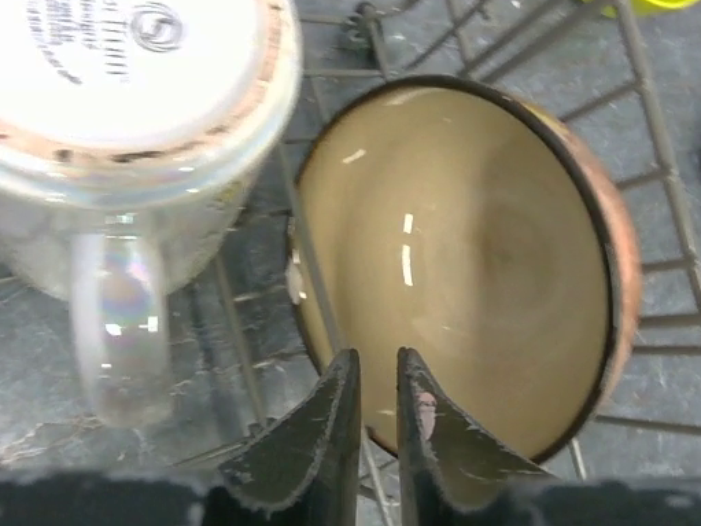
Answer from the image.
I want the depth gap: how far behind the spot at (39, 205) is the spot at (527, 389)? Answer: Just about 0.072 m.
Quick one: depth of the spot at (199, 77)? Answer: 0.132 m.
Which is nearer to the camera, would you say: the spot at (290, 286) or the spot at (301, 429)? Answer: The spot at (301, 429), by the look of it.
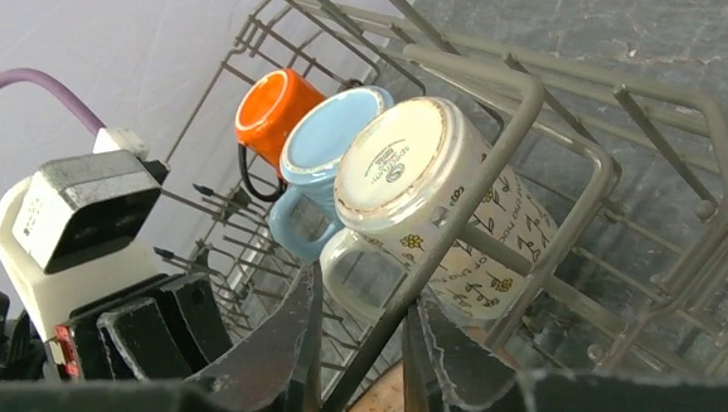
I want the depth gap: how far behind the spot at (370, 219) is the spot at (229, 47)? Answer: Just about 0.372 m.
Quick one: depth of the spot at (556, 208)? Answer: 0.379 m.
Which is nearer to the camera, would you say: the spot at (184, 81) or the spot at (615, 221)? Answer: The spot at (615, 221), by the look of it.
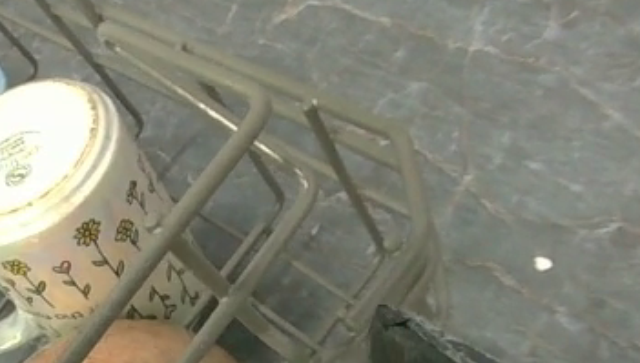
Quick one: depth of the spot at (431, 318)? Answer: 0.381 m.
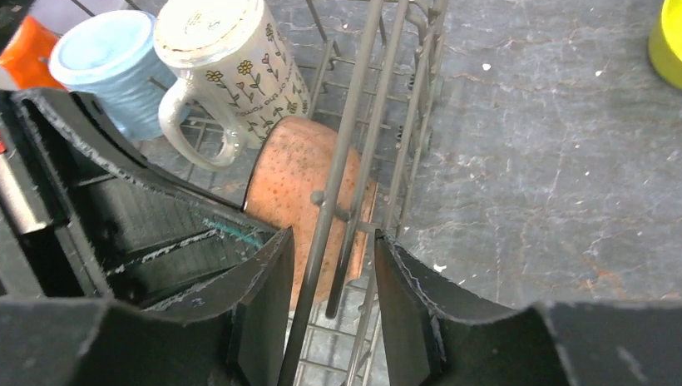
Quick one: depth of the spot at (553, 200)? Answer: 0.320 m.
